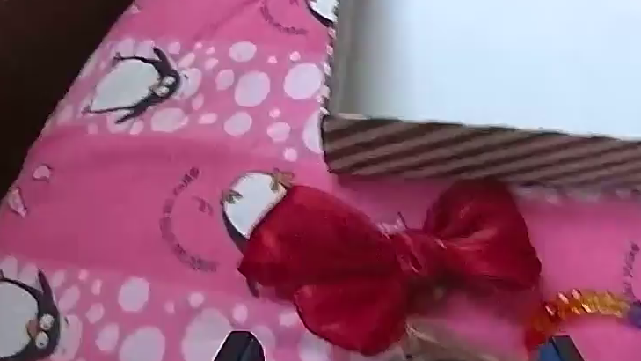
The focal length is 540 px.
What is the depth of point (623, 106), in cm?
26.2
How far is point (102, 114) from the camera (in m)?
0.239
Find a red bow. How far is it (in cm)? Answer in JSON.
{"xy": [353, 278], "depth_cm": 18.4}
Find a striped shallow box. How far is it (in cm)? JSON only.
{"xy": [358, 143], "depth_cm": 20.7}
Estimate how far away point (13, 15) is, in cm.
31.5
